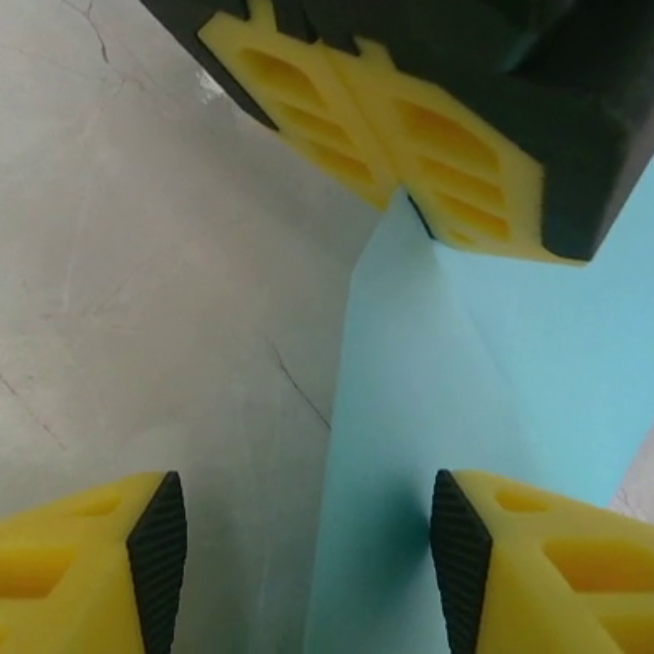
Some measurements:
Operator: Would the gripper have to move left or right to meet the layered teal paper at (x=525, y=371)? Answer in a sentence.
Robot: With respect to the fingers, the layered teal paper at (x=525, y=371) is located on the right.
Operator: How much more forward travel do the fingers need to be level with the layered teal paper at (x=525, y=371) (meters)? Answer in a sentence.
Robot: The approach-axis offset between the TCP and the layered teal paper at (x=525, y=371) is 0.049 m.
